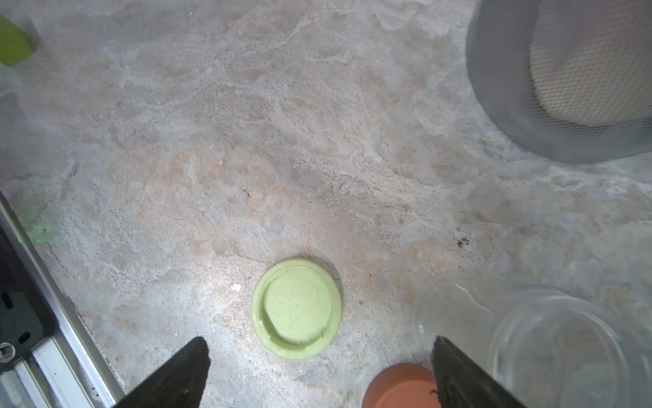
* **the rust-red lid located at <398, 387> left or right of hand:** right
* **the pale green lid located at <296, 308> offset left or right (inches):** left 0.7
* **gripper advance to level with the pale green lid located at <296, 308> (inches):** 3.3
* **the rust-red lid located at <398, 387> offset above or below gripper aim (wrist camera) (inches):** down 4.7
